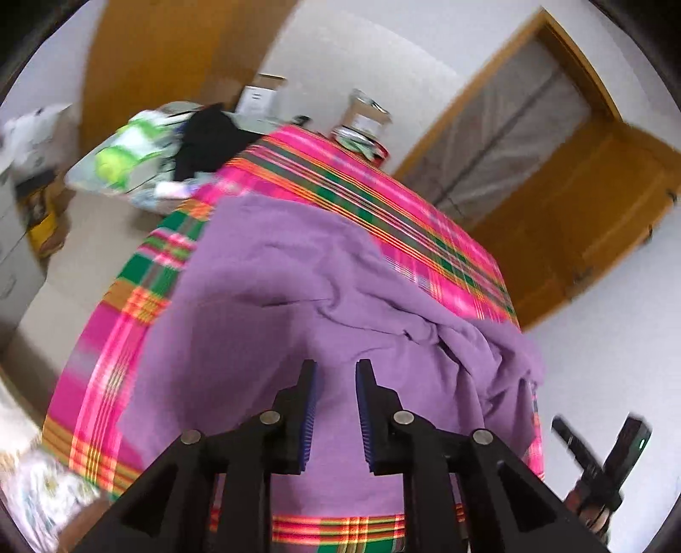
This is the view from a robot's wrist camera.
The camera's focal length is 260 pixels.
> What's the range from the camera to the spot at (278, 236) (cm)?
27.7cm
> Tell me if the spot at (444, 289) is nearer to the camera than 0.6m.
Yes
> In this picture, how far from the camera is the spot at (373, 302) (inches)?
11.7in
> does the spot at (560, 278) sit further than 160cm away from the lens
No
